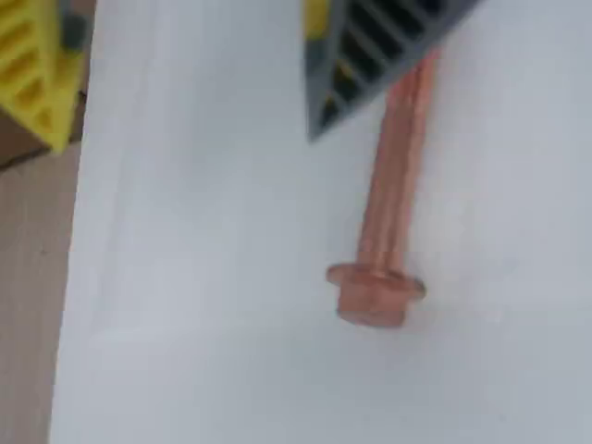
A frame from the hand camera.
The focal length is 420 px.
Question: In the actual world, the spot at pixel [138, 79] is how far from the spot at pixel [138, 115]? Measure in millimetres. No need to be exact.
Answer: 16 mm

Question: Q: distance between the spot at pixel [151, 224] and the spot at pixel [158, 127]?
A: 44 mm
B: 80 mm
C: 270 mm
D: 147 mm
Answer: A

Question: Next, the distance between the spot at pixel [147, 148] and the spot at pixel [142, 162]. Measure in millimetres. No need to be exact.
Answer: 7 mm

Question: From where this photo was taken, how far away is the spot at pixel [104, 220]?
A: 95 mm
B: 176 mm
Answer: B

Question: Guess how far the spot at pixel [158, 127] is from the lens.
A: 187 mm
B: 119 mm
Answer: A

